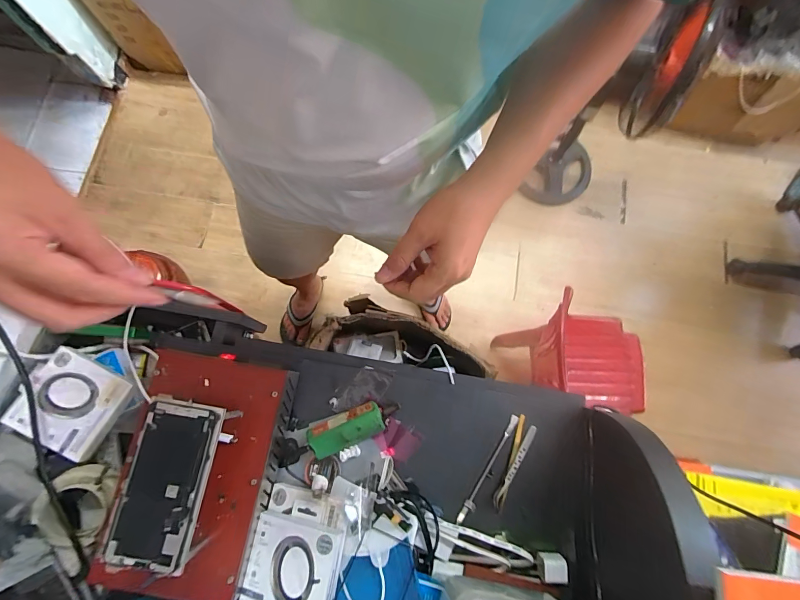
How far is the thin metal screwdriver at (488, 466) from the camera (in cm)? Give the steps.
Edge pixels: (516, 415), (458, 524)
Real size parallel to the image plane ≈ 17.0 cm
Size in pixels = sqrt((516 - 458)^2 + (524 - 415)^2) = 123 px
Focal length ≈ 370 px
Distance from the camera = focal length * real size / size in pixels = 370 * 17.0 / 123 = 51.1 cm
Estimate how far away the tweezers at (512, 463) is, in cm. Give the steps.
Edge pixels: (533, 424), (494, 509)
Real size parallel to the image plane ≈ 12.6 cm
Size in pixels = sqrt((533 - 494)^2 + (509 - 424)^2) = 94 px
Distance from the camera = focal length * real size / size in pixels = 370 * 12.6 / 94 = 49.6 cm
